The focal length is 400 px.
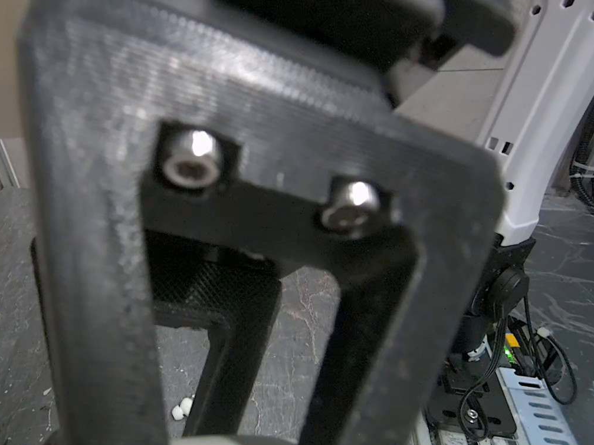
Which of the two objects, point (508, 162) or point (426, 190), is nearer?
point (426, 190)

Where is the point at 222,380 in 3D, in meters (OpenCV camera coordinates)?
(-0.020, 0.039, 0.101)

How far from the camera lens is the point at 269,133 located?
46 mm

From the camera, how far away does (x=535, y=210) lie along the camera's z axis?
1.206 feet

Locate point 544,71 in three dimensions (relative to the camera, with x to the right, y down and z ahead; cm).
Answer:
(16.2, -9.6, 32.4)

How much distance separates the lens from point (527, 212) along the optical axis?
363mm

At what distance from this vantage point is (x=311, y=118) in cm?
4.9

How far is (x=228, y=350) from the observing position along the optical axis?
0.337ft

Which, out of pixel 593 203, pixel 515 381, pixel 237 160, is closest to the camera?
pixel 237 160

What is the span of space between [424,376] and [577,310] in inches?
21.87

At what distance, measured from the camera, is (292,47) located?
51mm

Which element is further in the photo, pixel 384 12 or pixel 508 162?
pixel 508 162

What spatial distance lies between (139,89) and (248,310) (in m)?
0.075

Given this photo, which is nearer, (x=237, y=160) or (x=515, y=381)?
(x=237, y=160)

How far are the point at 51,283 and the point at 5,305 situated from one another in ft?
1.857

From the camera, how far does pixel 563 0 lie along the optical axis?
0.311 meters

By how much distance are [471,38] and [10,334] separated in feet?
1.776

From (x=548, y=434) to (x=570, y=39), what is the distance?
0.304 meters

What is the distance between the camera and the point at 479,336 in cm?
43.7

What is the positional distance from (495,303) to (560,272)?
229 millimetres

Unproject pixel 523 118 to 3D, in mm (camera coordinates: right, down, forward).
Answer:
(157, -70, 339)

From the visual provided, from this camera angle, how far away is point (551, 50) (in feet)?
1.049

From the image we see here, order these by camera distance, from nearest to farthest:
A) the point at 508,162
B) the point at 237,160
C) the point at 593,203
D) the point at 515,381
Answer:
the point at 237,160, the point at 508,162, the point at 515,381, the point at 593,203
